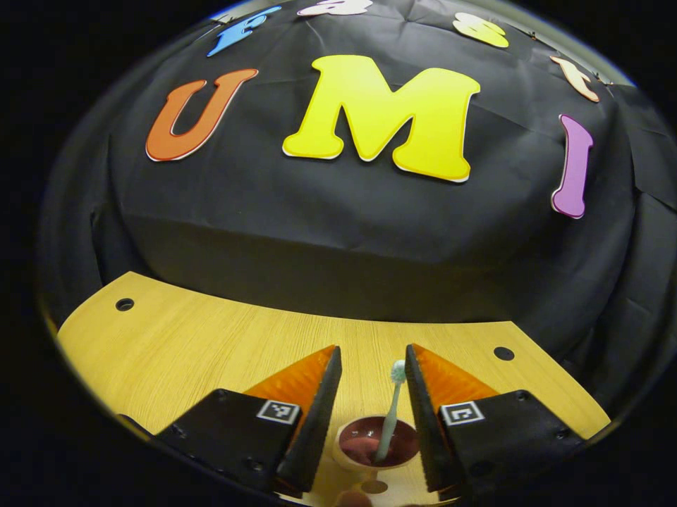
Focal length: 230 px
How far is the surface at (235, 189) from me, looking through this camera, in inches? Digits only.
15.4

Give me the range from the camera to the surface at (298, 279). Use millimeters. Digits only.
447

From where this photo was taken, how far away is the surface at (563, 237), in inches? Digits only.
14.3

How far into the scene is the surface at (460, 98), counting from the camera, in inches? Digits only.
11.9

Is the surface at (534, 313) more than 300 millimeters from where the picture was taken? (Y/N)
Y

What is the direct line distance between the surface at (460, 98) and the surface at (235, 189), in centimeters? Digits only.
49.5

